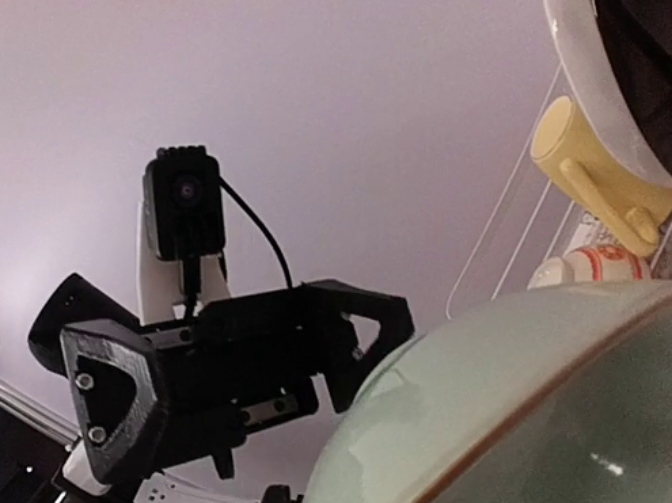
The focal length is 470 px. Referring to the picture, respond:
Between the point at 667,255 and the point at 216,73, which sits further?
the point at 216,73

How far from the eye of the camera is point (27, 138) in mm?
534

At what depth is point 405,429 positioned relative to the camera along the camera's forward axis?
73 mm

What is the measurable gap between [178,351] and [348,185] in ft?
1.198

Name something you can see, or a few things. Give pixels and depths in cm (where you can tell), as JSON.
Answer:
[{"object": "yellow handled mug", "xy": [593, 168], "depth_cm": 28.3}, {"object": "small red-and-white patterned bowl", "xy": [592, 271]}]

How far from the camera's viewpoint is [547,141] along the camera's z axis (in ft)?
1.010

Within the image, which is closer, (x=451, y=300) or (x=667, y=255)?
(x=667, y=255)

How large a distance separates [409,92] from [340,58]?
0.285ft

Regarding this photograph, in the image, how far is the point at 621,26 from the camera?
130 millimetres

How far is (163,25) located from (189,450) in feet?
1.630

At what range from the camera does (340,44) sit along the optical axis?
497mm

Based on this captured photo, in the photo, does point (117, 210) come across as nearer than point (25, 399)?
Yes

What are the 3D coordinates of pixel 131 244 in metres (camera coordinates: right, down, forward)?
(-0.268, -0.010, 0.573)

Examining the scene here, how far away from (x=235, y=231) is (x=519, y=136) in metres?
0.358

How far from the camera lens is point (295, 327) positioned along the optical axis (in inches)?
9.15

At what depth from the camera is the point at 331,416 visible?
60.9 centimetres

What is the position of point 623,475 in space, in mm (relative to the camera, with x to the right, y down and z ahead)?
(93, 69, 118)

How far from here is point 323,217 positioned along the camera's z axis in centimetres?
54.9
